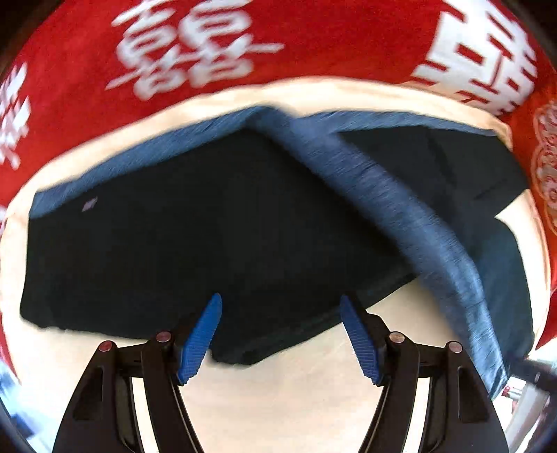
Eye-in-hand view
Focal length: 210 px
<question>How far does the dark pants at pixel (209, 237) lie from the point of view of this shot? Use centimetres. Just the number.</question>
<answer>16.1</answer>
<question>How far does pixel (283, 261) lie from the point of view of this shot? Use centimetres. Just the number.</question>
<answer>15.4</answer>
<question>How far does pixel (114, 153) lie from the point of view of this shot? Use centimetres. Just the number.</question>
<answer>18.2</answer>
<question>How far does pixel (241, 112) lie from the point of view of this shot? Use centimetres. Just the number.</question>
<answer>18.4</answer>
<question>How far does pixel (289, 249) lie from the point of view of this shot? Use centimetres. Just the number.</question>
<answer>15.7</answer>
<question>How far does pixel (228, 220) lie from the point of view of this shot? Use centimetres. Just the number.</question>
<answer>16.4</answer>
